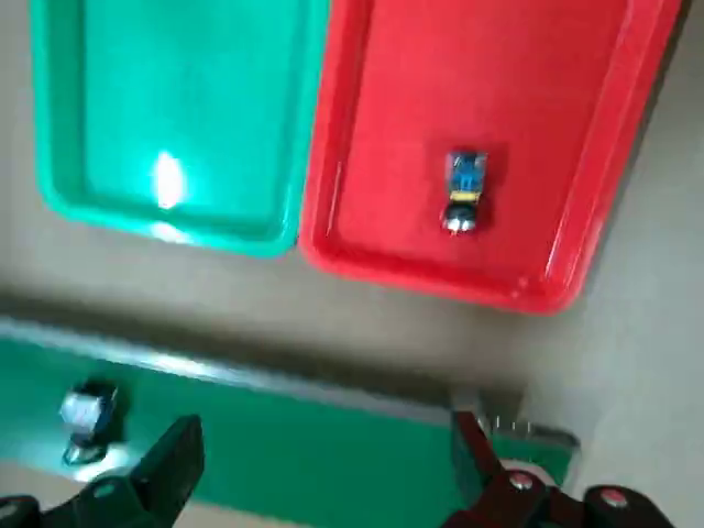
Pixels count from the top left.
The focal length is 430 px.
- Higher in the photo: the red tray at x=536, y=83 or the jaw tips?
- The red tray at x=536, y=83.
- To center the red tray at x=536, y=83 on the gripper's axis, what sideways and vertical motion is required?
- Right by 16.7 centimetres, up by 18.8 centimetres.
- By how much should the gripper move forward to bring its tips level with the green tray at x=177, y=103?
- Roughly 27.3 centimetres.
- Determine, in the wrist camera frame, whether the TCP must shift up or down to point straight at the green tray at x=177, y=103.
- Up.
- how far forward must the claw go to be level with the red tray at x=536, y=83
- Roughly 23.6 centimetres.
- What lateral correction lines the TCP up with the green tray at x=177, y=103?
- Left by 16.1 centimetres.
